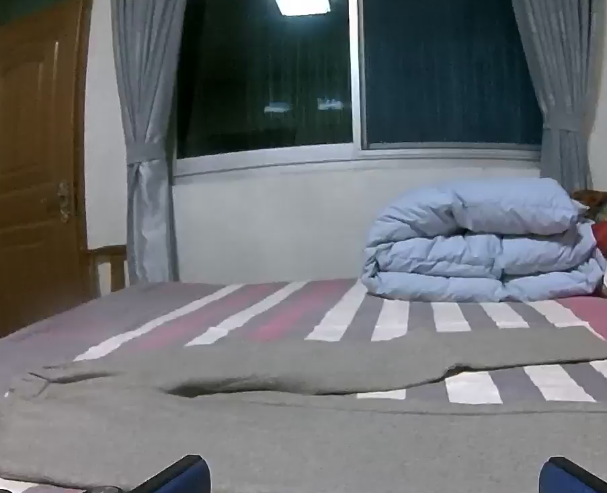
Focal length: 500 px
**Question:** How far is pixel (x=139, y=268) from me, looking through this camera in m? Number only.
**Answer:** 2.04

**Question:** What is the distance between pixel (x=538, y=147) and pixel (x=139, y=268), measured point to point in m? Number only.
**Answer:** 1.74

**Question:** In this photo, does pixel (x=538, y=147) lie less than 3 meters from the point the shot was taken from? Write 1 for yes and 0 for no.
**Answer:** 1

**Question:** In this picture, how far from the camera is pixel (x=260, y=113) in m? Number only.
**Answer:** 2.14

**Question:** For this image, is pixel (x=603, y=210) less than 0.8 meters away from the camera? Write 1 for yes and 0 for no.
**Answer:** 0

**Question:** Camera distance of pixel (x=179, y=235) in m? Number only.
**Answer:** 2.15

**Question:** Would you say pixel (x=368, y=314) sits under 2 meters away from the camera? Write 1 for yes and 0 for no.
**Answer:** 1

**Question:** i need the depth for pixel (x=370, y=10)
[m] Number only.
**Answer:** 2.05

